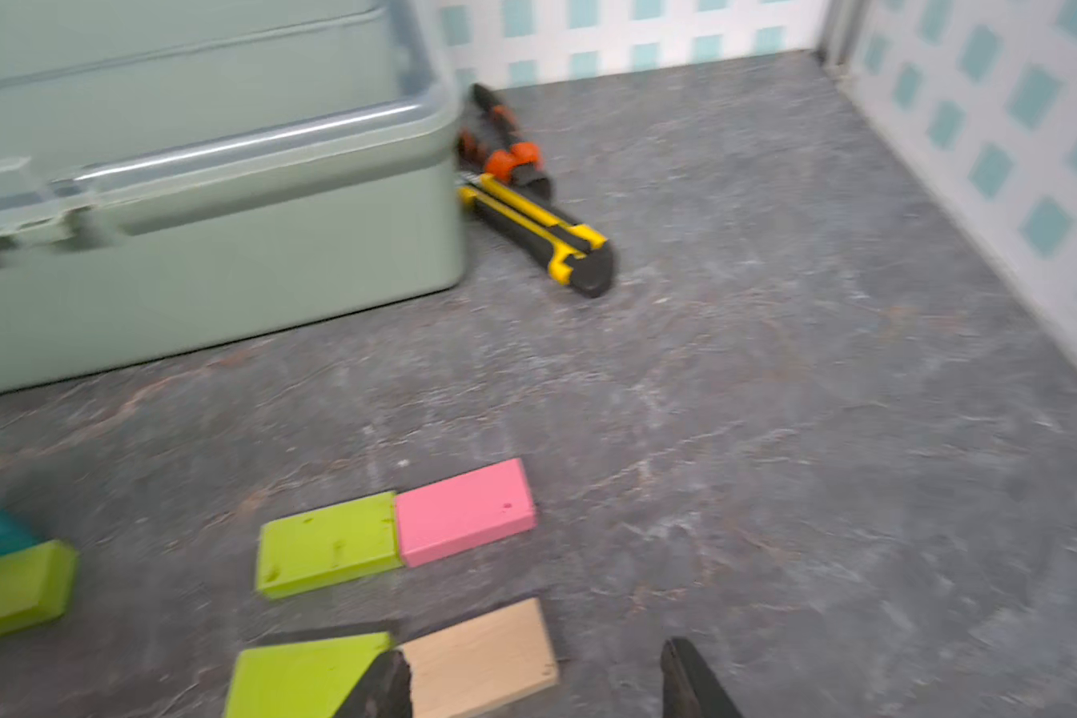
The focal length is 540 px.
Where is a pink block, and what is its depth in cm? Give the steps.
Pixel: (467, 510)
Edge pixels: (398, 532), (529, 492)
Apparent span = √((529 - 398)² + (532 - 492)²) = 137 px
Actual span ≈ 6.0 cm
Distance = focal length · actual span / apparent span = 540 · 6.0 / 137 = 23.6 cm
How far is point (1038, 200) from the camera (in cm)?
35.4
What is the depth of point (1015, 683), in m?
0.20
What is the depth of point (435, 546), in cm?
23.3
